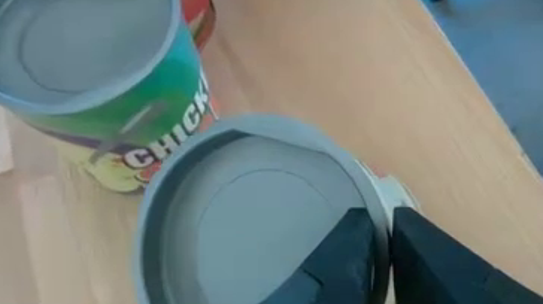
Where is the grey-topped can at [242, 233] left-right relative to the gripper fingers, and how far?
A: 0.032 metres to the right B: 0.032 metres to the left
B
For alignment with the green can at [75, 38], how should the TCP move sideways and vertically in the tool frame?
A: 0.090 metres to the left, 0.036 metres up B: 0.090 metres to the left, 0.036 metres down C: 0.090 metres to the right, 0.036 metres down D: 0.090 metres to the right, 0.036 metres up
A
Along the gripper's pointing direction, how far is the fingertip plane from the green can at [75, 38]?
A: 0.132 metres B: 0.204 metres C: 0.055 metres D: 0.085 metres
C
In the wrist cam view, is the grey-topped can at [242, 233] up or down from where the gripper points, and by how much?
0.004 metres down
